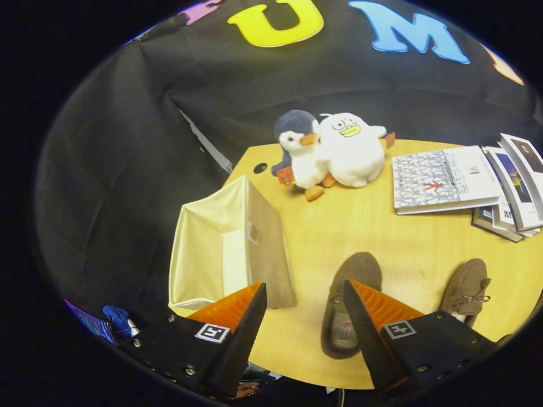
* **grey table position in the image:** Not in this picture
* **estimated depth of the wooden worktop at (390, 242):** 0.306 meters
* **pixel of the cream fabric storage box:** (225, 242)
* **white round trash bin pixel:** Not in this picture
